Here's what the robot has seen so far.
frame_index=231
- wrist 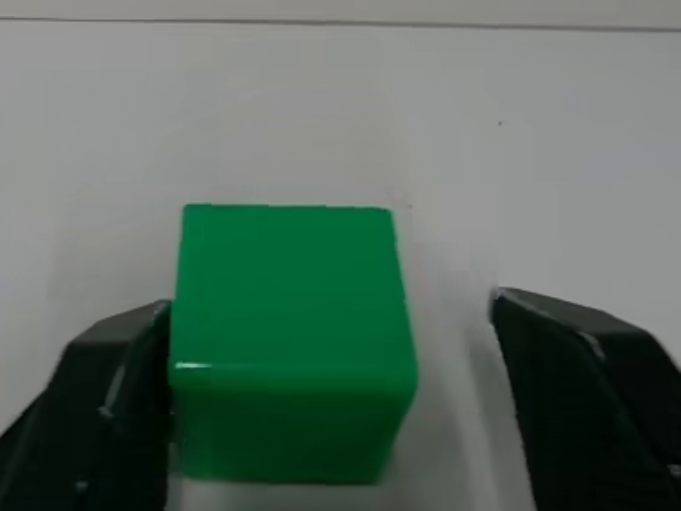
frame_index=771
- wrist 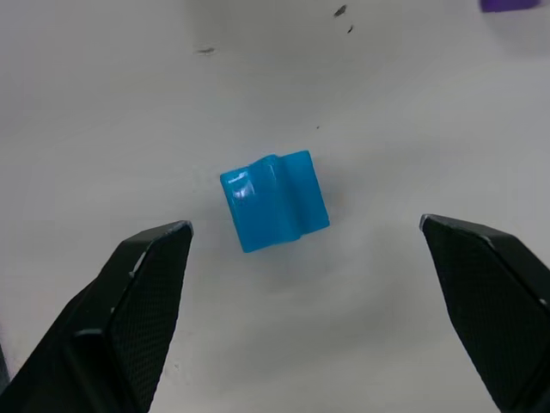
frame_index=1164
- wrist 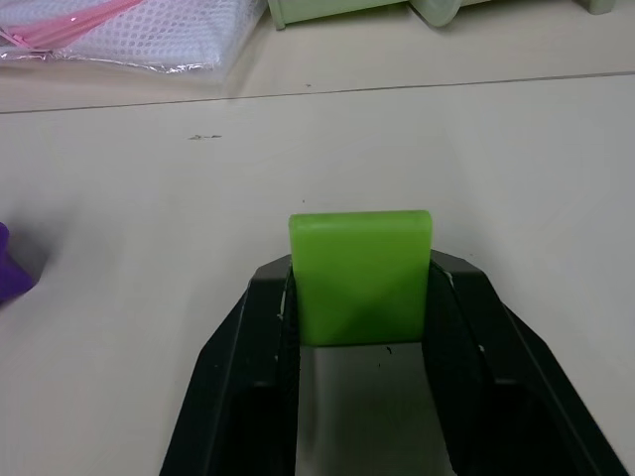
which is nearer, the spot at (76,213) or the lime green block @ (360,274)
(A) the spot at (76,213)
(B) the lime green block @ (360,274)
B

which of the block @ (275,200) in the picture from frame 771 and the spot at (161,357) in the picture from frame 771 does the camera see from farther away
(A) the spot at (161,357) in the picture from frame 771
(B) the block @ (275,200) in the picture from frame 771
B

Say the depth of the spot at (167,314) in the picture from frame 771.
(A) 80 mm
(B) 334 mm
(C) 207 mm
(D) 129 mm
A

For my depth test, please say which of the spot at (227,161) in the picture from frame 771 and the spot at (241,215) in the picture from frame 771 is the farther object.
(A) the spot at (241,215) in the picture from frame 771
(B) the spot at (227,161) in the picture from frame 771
B

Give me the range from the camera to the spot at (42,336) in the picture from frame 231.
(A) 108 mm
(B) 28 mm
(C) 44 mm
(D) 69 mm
A

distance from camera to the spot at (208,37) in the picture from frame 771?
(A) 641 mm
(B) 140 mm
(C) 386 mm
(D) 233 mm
B

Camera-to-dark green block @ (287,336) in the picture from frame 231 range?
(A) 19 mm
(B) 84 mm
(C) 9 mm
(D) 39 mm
B

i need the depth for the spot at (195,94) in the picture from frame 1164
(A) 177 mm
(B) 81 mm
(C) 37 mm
A

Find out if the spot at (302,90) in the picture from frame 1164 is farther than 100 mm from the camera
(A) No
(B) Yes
B

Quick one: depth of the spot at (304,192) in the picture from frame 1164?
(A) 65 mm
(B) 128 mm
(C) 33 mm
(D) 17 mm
B

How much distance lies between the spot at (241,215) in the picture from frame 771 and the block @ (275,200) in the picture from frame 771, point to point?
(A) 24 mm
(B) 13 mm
B

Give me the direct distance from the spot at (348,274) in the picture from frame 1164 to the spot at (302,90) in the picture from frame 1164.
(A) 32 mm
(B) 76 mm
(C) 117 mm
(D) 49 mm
C

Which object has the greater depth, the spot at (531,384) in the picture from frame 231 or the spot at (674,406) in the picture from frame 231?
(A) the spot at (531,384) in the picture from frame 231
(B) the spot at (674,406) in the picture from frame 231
A

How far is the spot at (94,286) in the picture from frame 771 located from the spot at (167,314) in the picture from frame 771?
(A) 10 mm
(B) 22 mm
B

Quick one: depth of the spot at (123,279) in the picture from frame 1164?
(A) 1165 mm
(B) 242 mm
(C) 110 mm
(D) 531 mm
C

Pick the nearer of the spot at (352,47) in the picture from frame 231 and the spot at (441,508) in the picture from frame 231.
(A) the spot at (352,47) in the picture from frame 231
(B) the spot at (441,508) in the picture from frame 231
B

